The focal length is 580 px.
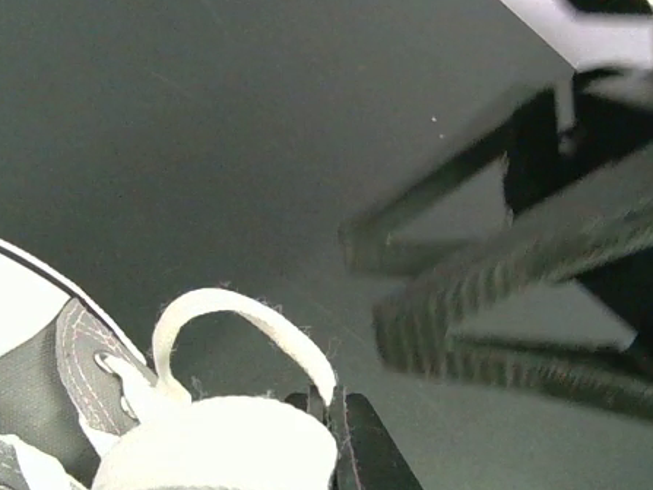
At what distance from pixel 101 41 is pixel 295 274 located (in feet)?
0.519

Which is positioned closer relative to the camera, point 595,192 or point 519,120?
point 595,192

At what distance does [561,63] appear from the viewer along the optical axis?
0.529 meters

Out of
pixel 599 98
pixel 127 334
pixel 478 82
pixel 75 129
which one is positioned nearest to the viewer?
pixel 599 98

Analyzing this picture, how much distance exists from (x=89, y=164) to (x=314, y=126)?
0.132 m

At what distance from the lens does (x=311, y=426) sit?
77 millimetres

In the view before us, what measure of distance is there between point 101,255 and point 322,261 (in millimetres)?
106

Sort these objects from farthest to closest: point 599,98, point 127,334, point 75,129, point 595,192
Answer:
1. point 75,129
2. point 127,334
3. point 599,98
4. point 595,192

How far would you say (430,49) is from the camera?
1.430 feet

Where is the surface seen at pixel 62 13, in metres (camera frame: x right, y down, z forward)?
(-0.137, -0.120, 0.289)

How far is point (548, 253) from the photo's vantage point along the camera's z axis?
0.115 m

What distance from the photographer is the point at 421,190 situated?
0.169m

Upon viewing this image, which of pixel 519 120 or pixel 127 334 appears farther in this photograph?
pixel 127 334

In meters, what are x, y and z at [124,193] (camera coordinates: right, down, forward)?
(-0.092, -0.023, 0.258)

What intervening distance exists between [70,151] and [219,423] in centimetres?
21.6

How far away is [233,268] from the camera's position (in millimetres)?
266

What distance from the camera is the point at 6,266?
0.594 feet

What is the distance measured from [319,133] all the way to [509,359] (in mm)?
229

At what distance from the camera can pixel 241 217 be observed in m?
0.282

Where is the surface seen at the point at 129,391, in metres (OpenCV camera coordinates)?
(-0.059, 0.043, 0.171)

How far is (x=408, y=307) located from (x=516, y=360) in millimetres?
28

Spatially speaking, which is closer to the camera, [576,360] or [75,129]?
[576,360]

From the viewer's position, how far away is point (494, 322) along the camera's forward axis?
0.329 metres
